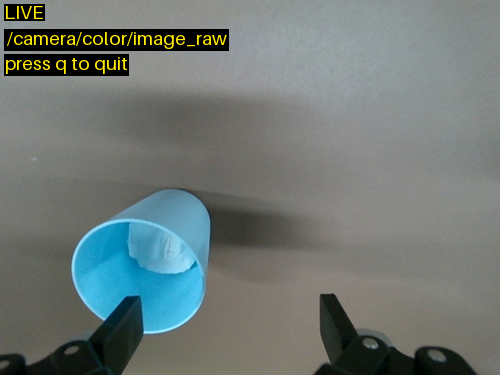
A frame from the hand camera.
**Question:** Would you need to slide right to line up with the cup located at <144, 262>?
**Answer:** No.

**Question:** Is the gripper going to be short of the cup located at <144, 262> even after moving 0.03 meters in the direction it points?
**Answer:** Yes.

